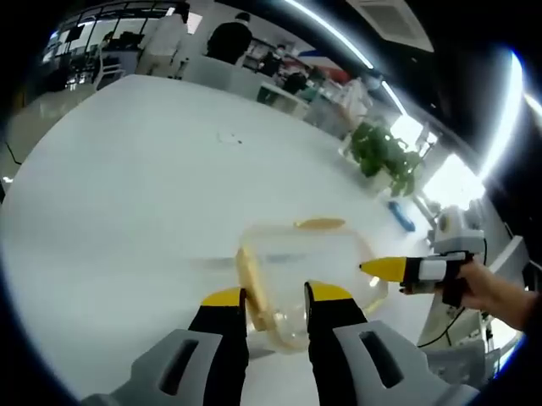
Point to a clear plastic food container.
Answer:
[309, 262]

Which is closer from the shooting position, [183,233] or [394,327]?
[183,233]

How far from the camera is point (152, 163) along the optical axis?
22.5 cm

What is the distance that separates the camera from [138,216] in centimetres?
16.2

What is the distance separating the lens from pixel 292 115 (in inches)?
103.88

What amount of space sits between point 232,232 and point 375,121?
2.391 feet

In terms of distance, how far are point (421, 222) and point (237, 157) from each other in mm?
1349

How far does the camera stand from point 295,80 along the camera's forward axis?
3440mm

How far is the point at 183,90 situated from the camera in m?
0.55

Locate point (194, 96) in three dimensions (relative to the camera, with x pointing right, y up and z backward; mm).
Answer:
(-311, 412, -541)

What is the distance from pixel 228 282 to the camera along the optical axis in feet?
0.56

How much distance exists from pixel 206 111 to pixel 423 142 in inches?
89.32

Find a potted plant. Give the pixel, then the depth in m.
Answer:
(385, 156), 0.582 m

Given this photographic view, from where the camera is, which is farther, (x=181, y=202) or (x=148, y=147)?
(x=148, y=147)

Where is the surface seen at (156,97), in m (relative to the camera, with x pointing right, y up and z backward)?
(-0.378, 0.337, -0.398)

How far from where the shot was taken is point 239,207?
0.841 feet

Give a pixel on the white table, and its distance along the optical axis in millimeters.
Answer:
(144, 186), 193 millimeters

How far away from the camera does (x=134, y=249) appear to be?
0.14m

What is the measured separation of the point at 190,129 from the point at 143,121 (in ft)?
0.40

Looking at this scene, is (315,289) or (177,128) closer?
(315,289)
